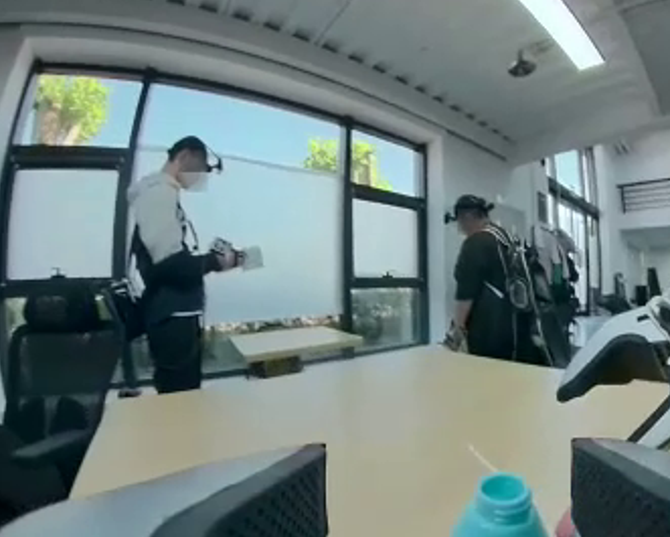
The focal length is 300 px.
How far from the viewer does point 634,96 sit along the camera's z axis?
1.752 m

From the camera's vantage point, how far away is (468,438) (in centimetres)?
39.7

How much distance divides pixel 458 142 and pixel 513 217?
39.93 inches

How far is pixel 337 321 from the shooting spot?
2.675 meters

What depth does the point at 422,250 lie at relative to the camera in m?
3.033

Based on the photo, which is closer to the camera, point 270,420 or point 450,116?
point 270,420

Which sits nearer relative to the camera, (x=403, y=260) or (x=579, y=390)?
(x=579, y=390)

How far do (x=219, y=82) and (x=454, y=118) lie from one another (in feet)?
7.079

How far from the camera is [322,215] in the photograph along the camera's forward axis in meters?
2.682

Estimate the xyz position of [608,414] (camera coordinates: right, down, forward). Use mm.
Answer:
(446, 254, 344)

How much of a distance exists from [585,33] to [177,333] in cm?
254.7

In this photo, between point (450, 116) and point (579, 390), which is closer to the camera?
point (579, 390)

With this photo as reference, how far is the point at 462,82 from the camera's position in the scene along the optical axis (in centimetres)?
236.7

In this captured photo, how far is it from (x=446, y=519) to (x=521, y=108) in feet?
11.264

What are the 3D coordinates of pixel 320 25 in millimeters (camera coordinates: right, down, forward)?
(-219, -1719, 1995)

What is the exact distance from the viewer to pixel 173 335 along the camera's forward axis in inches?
48.17

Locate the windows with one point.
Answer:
(284, 225)

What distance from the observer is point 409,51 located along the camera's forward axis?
2138 millimetres
